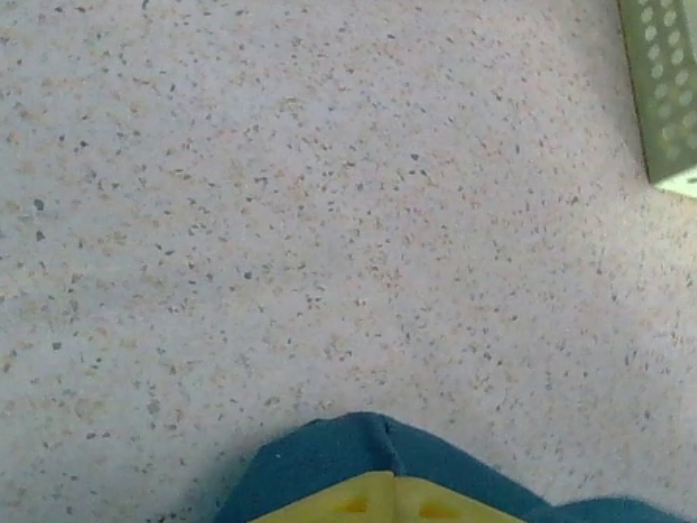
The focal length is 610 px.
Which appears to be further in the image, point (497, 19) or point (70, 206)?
point (497, 19)

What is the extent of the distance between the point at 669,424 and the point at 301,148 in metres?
0.254

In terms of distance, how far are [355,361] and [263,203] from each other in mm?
79

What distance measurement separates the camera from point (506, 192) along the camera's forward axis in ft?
1.074

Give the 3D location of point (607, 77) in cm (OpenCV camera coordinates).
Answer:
(17.4, -12.3, 40.0)

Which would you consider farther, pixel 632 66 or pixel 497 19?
pixel 632 66

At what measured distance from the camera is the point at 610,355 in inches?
12.79

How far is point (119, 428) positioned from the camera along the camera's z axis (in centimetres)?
21.3

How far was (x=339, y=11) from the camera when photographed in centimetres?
31.5

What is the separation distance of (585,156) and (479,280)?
126 mm

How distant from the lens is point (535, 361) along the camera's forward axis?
0.301 m

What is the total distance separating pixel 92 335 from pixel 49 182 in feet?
0.193

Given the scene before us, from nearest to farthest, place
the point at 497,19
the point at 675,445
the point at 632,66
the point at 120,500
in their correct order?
the point at 120,500 → the point at 675,445 → the point at 497,19 → the point at 632,66

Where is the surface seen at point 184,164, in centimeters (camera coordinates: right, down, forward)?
(-6.7, -3.9, 25.3)

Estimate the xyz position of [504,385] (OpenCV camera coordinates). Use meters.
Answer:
(0.076, 0.060, 0.289)

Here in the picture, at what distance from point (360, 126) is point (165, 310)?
5.12 inches

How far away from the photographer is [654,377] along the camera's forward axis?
1.099 ft

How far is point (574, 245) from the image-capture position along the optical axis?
338 millimetres

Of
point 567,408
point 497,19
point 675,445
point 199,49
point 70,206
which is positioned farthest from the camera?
point 497,19

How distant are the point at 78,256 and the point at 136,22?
106 mm

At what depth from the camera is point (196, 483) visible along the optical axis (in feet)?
0.715

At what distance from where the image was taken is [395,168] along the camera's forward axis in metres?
0.299

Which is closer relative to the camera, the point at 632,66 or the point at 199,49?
the point at 199,49
